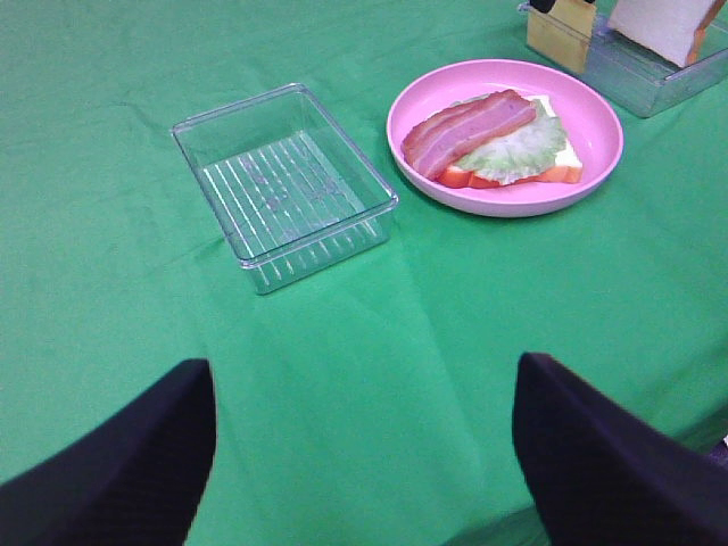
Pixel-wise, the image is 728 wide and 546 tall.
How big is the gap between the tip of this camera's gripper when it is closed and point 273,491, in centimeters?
25.6

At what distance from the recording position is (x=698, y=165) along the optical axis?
0.515 m

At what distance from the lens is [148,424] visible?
8.9 centimetres

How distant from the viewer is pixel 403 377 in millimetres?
389

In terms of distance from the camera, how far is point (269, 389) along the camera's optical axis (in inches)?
15.23

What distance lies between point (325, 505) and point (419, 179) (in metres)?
0.264

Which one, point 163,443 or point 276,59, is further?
point 276,59

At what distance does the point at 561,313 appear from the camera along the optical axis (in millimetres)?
417

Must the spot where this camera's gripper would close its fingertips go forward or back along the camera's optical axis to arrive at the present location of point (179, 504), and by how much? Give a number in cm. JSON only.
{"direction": "back", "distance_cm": 2.1}

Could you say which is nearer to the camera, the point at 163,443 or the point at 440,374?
the point at 163,443

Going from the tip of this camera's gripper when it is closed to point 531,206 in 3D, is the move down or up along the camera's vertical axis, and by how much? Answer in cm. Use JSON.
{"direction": "up", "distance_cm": 6.5}

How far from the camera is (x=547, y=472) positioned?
104 millimetres

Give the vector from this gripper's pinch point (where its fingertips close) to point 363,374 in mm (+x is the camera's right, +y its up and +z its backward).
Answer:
(1, -56, -270)

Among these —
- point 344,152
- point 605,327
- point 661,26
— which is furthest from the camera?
point 661,26

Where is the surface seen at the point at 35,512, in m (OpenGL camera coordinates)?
(-0.038, -0.031, -0.066)

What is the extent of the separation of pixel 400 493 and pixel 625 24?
0.572 metres

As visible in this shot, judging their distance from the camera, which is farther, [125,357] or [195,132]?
[195,132]

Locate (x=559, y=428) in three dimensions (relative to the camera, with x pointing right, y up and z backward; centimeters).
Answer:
(3.4, -3.1, -9.8)

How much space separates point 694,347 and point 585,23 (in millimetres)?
340

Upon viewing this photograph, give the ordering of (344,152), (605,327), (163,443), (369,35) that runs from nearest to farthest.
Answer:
1. (163,443)
2. (605,327)
3. (344,152)
4. (369,35)

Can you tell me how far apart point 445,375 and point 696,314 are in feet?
0.631

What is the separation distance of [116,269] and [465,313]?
284mm

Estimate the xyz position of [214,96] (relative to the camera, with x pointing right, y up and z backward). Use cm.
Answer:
(-16.3, 16.8, -62.3)

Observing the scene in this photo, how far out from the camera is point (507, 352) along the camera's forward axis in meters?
0.398

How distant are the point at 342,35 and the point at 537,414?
2.165 ft

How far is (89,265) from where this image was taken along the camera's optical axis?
46.8cm

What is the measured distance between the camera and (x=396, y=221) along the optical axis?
0.486 meters
